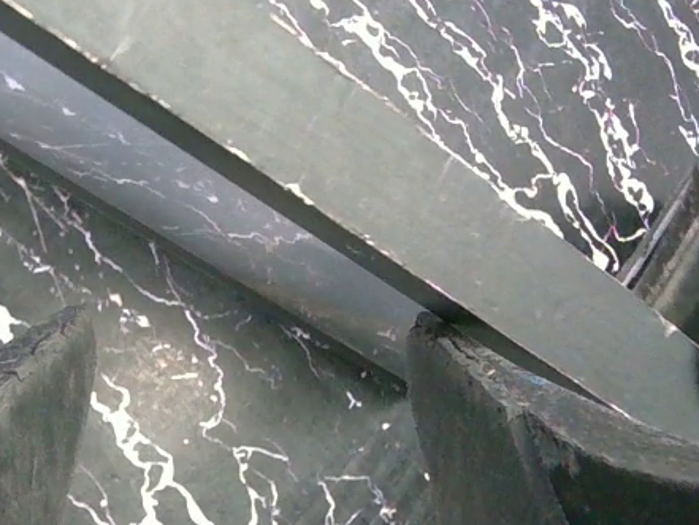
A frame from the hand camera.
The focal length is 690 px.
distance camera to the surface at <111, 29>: 9.1 cm
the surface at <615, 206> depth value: 63.6 cm
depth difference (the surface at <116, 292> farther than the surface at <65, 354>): 28.6 cm
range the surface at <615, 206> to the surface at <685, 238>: 49.4 cm
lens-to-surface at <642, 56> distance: 65.8 cm
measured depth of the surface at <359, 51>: 49.9 cm
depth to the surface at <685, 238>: 16.9 cm
